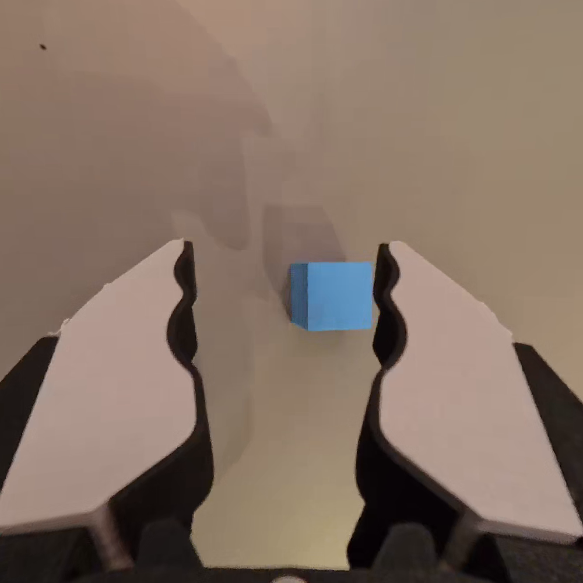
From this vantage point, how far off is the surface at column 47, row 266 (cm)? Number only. 17.0
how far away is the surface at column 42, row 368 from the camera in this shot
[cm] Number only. 8.2
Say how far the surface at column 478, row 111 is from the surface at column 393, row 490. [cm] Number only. 18.7
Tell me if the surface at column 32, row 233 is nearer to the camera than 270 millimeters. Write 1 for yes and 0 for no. 1
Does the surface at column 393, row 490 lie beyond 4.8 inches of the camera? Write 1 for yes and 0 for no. 0
